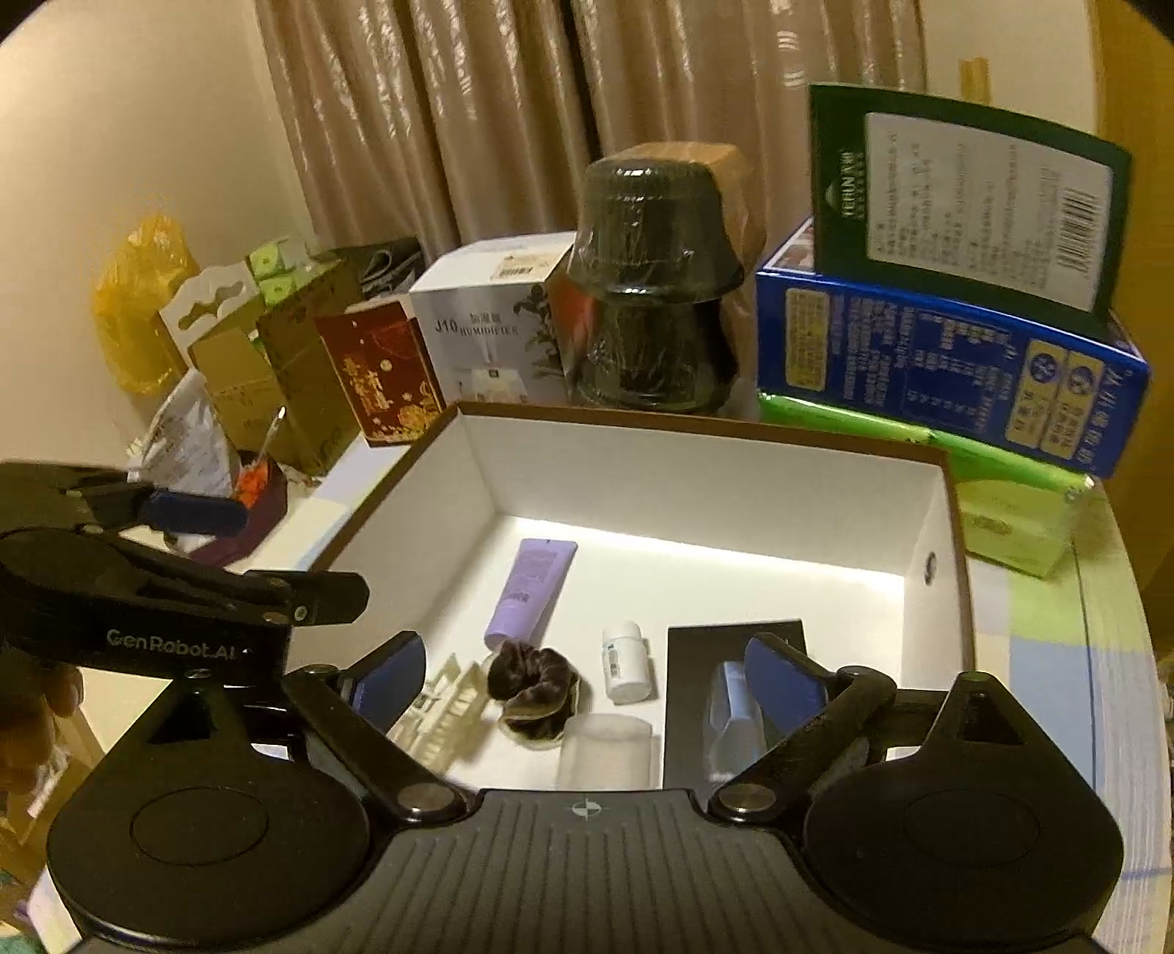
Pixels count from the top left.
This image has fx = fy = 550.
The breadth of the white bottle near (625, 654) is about 2.7 centimetres.
